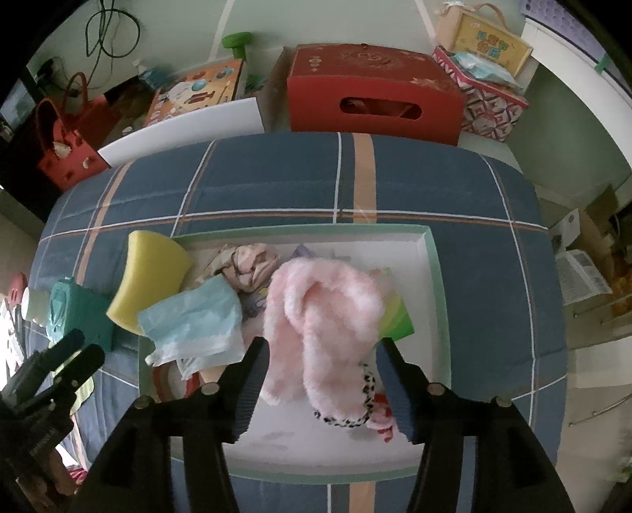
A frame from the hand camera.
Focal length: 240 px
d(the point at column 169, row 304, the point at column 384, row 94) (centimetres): 44.3
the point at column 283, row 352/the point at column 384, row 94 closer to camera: point at column 283, row 352
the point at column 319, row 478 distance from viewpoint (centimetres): 16.1
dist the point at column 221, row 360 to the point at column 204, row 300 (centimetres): 4.9
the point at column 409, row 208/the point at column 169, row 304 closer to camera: point at column 169, row 304
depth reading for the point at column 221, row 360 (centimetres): 16.7
